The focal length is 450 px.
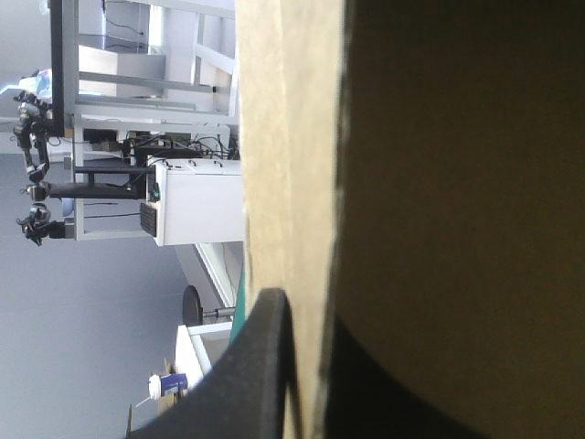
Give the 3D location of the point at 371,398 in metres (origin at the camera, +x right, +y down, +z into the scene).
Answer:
(0.012, 0.030, 0.068)

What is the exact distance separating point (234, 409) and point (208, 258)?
3.757 meters

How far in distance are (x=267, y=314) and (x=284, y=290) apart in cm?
1.4

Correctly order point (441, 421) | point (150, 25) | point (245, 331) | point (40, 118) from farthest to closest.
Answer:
point (150, 25), point (40, 118), point (245, 331), point (441, 421)

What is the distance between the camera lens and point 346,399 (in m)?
0.068

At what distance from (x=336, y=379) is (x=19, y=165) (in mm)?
4510

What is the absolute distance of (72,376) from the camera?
10.461 ft

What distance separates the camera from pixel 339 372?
7.6 centimetres

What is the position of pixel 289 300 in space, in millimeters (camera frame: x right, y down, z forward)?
(0, 24, 105)

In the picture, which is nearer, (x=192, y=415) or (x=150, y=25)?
(x=192, y=415)

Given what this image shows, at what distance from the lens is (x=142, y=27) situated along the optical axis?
174.96 inches

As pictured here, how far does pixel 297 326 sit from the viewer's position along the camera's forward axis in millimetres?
103

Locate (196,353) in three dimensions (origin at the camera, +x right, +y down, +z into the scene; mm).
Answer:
(-460, 773, 2246)

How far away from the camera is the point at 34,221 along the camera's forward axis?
3.170 meters

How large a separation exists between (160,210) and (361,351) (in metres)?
2.979

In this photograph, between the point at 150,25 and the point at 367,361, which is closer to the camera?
the point at 367,361

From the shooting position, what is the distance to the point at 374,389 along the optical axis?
0.232ft

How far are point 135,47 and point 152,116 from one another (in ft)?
5.203

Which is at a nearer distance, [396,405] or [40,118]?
[396,405]

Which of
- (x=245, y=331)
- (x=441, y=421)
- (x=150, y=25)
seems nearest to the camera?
(x=441, y=421)

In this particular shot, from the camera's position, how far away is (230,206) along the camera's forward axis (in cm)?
310.6

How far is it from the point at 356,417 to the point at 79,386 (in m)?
3.631

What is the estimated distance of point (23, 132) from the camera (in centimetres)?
295.9
